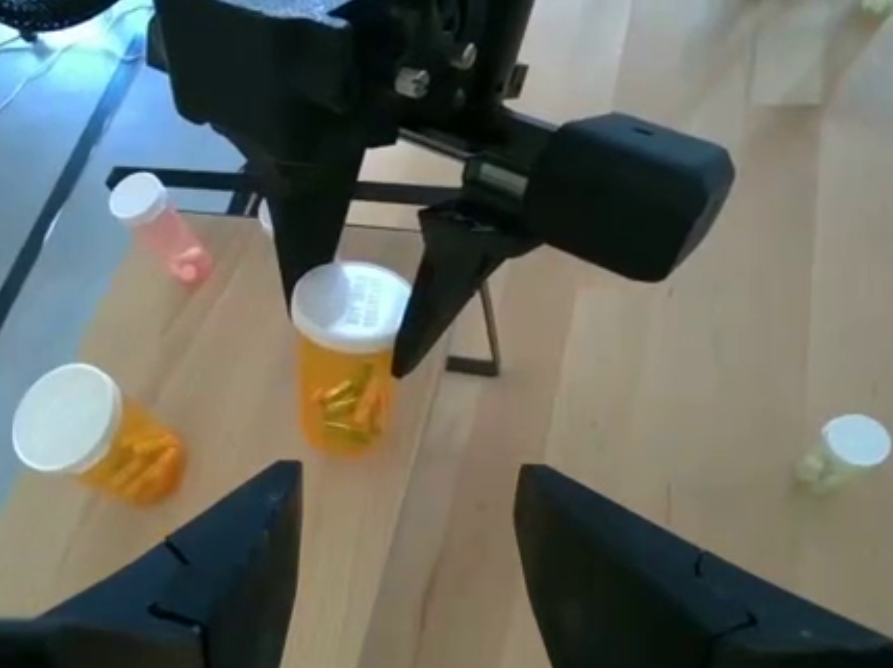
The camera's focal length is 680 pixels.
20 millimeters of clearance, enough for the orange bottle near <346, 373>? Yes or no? No.
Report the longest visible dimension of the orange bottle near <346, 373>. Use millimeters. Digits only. 85
